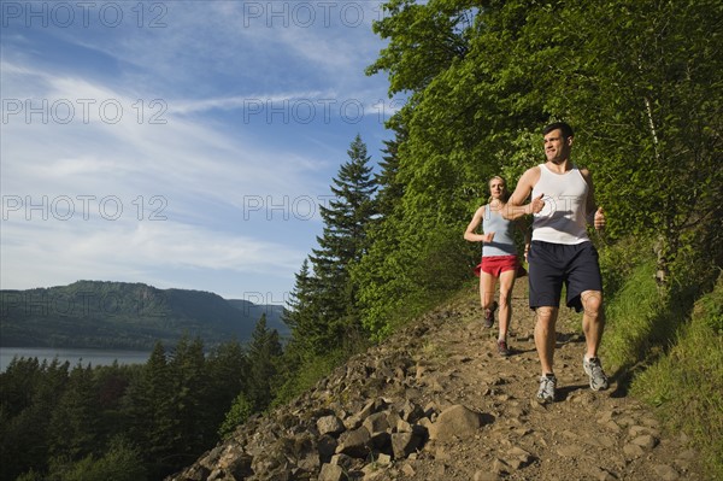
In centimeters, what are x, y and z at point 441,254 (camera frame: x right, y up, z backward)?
(296, -53, -1805)

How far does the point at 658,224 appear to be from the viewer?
540 cm

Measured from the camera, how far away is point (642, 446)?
142 inches

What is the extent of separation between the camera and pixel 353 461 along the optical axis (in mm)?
4078

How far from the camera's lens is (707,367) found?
4031mm

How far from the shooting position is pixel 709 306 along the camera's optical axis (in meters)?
4.63

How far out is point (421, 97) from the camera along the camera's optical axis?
48.0 ft

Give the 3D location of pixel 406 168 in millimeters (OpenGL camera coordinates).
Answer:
(1477, 2364, -15969)

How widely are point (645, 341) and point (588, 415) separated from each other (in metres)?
1.43

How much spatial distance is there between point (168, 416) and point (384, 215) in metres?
44.5

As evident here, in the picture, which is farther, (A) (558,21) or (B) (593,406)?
(A) (558,21)

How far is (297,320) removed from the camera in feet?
138

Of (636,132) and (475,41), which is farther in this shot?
(475,41)

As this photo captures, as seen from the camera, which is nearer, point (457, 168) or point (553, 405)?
point (553, 405)

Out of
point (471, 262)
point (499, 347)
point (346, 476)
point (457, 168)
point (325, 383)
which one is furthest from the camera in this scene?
point (471, 262)

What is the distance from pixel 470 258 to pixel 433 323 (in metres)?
8.34

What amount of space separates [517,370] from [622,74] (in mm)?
3587

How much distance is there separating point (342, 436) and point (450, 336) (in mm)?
4033

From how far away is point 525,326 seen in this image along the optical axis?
838 cm

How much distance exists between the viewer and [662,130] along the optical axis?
5262mm

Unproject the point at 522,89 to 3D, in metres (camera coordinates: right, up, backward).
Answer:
(4.19, 3.93, -12.73)

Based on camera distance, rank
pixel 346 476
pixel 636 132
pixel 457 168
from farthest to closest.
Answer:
1. pixel 457 168
2. pixel 636 132
3. pixel 346 476

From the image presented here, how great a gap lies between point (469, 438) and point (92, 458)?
65686mm
